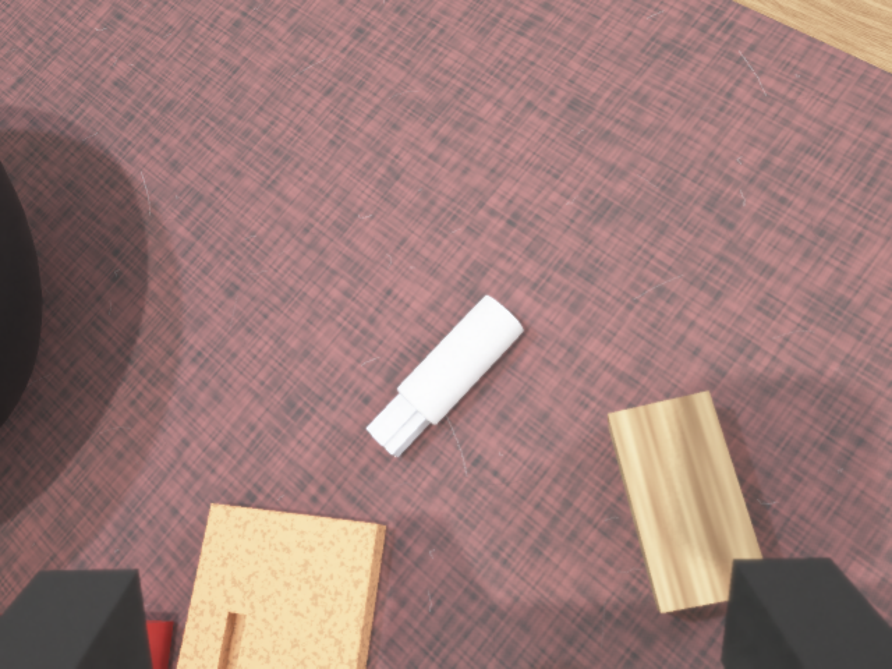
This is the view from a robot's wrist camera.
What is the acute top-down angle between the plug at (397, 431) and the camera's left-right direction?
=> 45°
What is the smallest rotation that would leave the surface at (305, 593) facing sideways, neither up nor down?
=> 90°
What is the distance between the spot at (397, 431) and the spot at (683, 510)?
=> 8 cm
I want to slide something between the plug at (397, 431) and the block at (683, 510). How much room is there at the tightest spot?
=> 4 cm
